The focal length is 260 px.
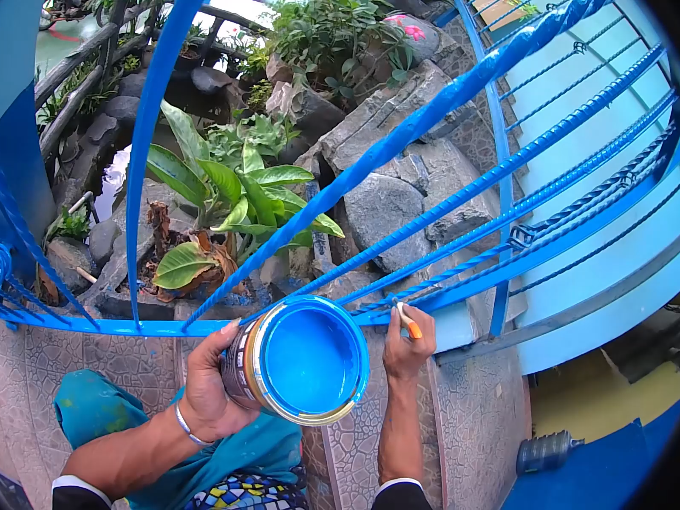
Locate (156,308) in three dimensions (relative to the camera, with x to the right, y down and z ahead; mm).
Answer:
(-516, 159, 596)

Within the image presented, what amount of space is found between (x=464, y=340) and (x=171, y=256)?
2.714ft

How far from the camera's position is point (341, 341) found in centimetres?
25.6

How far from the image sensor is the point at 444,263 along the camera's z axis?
2.289ft

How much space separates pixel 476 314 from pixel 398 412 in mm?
440

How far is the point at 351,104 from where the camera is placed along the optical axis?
1.204 metres

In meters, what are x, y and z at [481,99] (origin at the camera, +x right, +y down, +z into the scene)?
(0.711, -0.742, 0.970)

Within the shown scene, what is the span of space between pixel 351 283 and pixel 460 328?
1.125 ft

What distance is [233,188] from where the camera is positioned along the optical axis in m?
0.380

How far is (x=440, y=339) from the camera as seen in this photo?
0.705 meters

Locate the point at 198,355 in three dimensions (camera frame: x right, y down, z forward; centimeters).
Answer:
(-13.6, 10.1, 21.5)

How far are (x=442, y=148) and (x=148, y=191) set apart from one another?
1.344 metres

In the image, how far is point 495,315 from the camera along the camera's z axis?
0.620 meters

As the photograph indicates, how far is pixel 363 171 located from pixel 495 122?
805mm

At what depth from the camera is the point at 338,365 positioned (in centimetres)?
24.2

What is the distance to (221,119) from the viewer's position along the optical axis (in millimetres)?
2430

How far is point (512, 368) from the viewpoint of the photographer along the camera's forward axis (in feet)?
4.236

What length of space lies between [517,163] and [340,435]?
70.7cm
